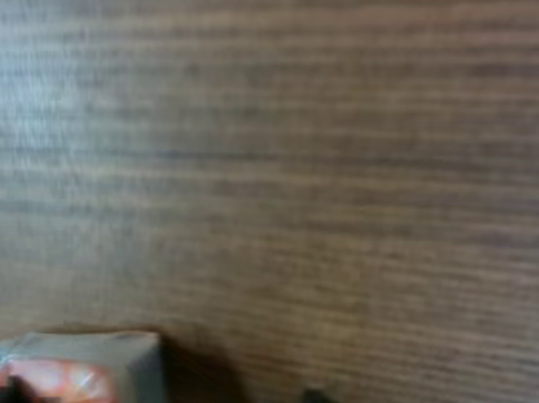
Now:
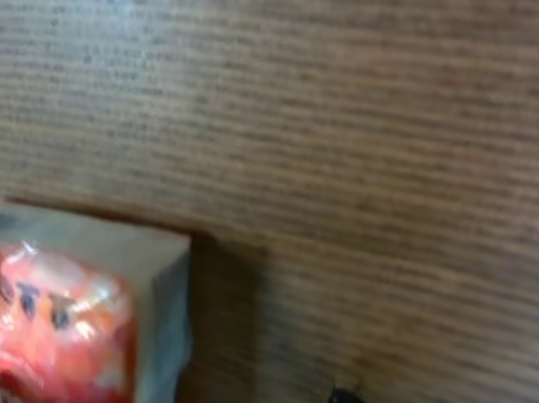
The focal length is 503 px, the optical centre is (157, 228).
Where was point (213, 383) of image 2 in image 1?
out of view
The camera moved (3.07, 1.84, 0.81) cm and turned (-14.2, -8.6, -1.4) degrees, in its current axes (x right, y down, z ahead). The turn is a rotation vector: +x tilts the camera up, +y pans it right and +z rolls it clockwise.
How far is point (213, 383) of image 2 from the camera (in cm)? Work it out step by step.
Same point in image 1: out of view, so can't triangulate
Depth by eye: about 11.2 cm
